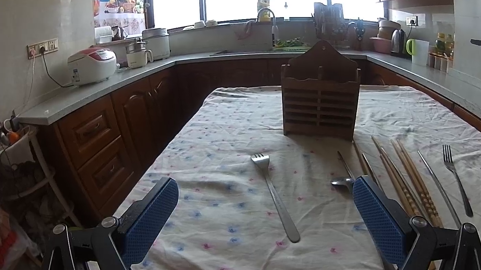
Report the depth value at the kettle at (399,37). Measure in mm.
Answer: It's roughly 1296 mm from the lens.
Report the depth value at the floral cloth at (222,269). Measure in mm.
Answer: It's roughly 164 mm from the lens.
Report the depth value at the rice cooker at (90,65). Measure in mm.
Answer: It's roughly 871 mm from the lens.
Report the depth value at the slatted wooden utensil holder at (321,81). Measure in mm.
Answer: It's roughly 363 mm from the lens.
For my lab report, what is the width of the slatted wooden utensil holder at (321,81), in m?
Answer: Just about 0.143 m.
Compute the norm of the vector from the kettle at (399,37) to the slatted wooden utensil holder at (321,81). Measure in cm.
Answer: Close to 142.2 cm.
